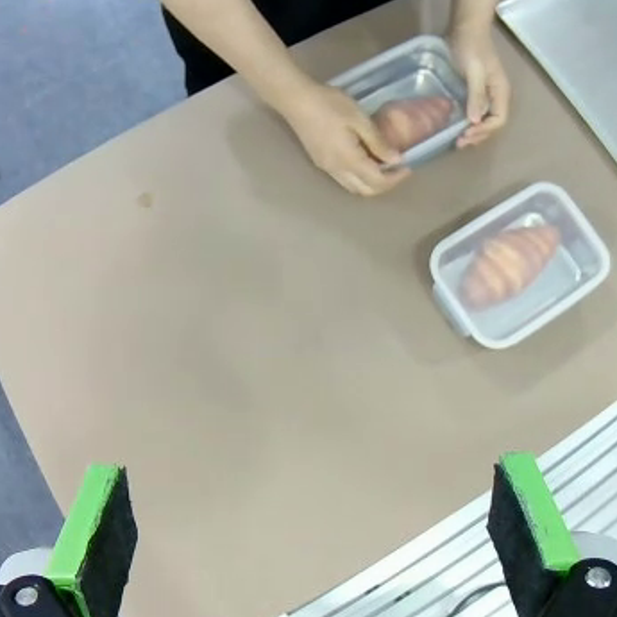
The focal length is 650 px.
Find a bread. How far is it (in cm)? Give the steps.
Location: (510, 260)
Opposite edges: (495, 234), (523, 290)
Span in pixels = sqrt((523 - 495)**2 + (290 - 234)**2) = 63 px
True span ~ 7.1 cm
Depth = focal length * true span / span in pixels = 650 * 7.1 / 63 = 73.3 cm
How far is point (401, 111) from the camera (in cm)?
73.4
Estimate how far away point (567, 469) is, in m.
0.812
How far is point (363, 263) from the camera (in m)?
0.743
